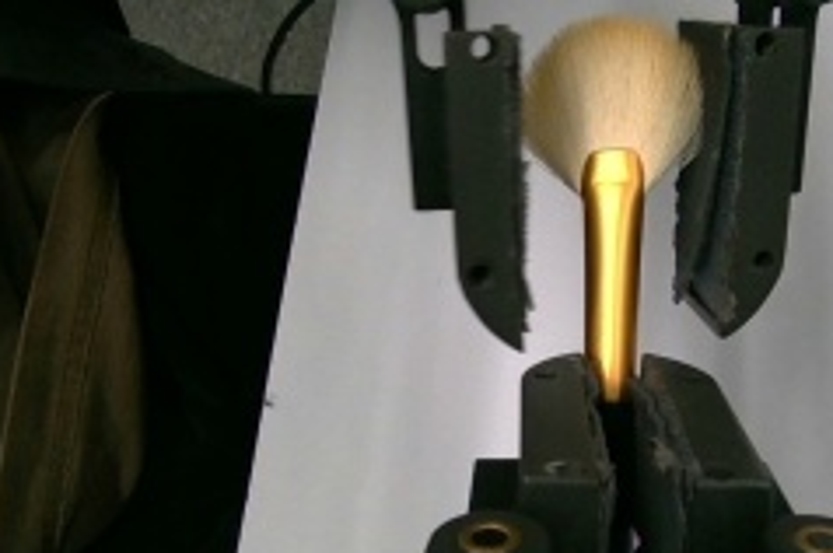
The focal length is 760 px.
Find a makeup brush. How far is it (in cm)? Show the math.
Position in the image: (614, 75)
Edges: (612, 19), (612, 400)
Apparent span = 400 - 19 = 381 px
Real span ~ 4.6 cm
Depth = focal length * real span / apparent span = 760 * 4.6 / 381 = 9.2 cm
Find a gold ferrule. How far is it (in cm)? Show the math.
Position in the image: (614, 166)
Edges: (612, 148), (612, 400)
Apparent span = 400 - 148 = 252 px
Real span ~ 3.0 cm
Depth = focal length * real span / apparent span = 760 * 3.0 / 252 = 9.0 cm
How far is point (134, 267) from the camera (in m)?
0.334
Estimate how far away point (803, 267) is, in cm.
22.3
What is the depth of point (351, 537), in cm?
19.9
